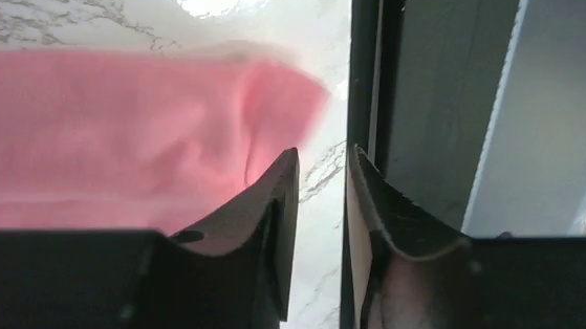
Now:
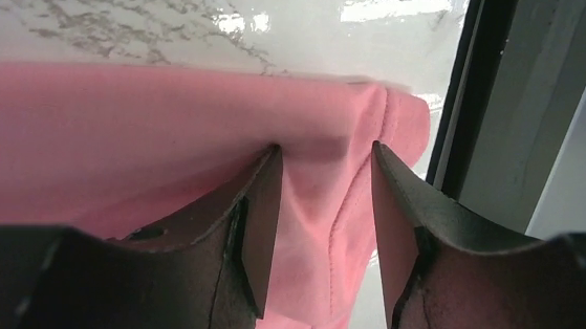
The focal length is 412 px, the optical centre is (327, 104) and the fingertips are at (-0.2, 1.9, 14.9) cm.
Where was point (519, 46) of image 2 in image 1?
[422, 2]
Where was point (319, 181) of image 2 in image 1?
[220, 140]
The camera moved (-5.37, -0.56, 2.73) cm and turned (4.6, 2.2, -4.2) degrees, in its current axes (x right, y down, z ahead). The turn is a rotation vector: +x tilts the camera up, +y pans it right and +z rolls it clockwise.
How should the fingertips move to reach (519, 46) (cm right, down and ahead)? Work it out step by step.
In image 1: (422, 2)
Lens distortion: small
Without the rotation = (422, 2) rotated by (-4.6, -2.2, 4.2) degrees = (410, 44)
Shift in x = 410 - 519 = -109 px
Pixels from centre = 410 - 327 = 83 px
Depth = (focal length * move right - pixels from centre * move ahead) / shift = (412 * (-5.37) - 83 * 2.73) / (-109) = (-2212.44 - 226.59) / (-109) = -2439.03 / (-109) = 22.4 cm
Right of the camera = (x - centre x) * depth / focal length = (519 - 327) * 22.4 / 412 = 10.4 cm
Down from the camera = (y - centre y) * depth / focal length = (46 - 104) * 22.4 / 412 = -3.2 cm
From the fingertips = (right, down, depth) - fingertips = (10.4, -3.2, 22.4) - (-0.2, 1.9, 14.9) = (10.6, -5.1, 7.5) cm
Would the fingertips close on that exact spot? no
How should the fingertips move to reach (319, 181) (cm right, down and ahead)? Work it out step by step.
In image 1: (220, 140)
Lens distortion: small
Without the rotation = (220, 140) rotated by (-4.6, -2.2, 4.2) degrees = (198, 165)
Shift in x = 198 - 319 = -121 px
Pixels from centre = 198 - 327 = -129 px
Depth = (focal length * move right - pixels from centre * move ahead) / shift = (412 * (-5.37) - (-129) * 2.73) / (-121) = (-2212.44 - (-352.17)) / (-121) = -1860.27 / (-121) = 15.4 cm
Right of the camera = (x - centre x) * depth / focal length = (319 - 327) * 15.4 / 412 = -0.3 cm
Down from the camera = (y - centre y) * depth / focal length = (181 - 104) * 15.4 / 412 = 2.9 cm
From the fingertips = (right, down, depth) - fingertips = (-0.3, 2.9, 15.4) - (-0.2, 1.9, 14.9) = (-0.1, 1.0, 0.5) cm
Would the fingertips close on that exact spot? maybe
